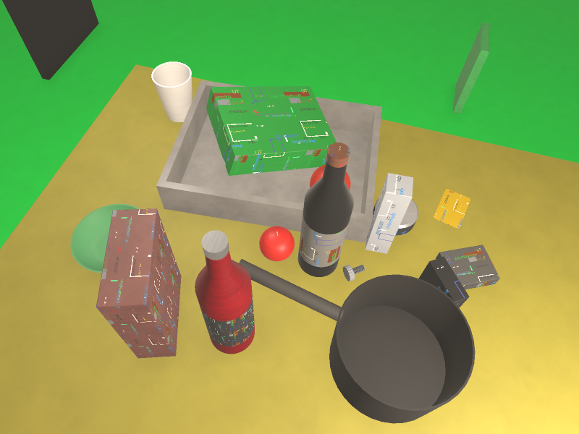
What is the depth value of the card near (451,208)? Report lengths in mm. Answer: 925
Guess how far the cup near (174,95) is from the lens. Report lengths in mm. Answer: 954
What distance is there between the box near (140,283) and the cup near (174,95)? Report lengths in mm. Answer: 512
